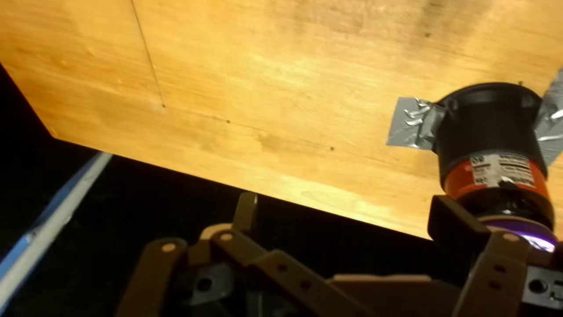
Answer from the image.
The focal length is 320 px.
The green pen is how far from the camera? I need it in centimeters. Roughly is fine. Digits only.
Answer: green pen not found
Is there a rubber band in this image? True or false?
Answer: false
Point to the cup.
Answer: x=494, y=173
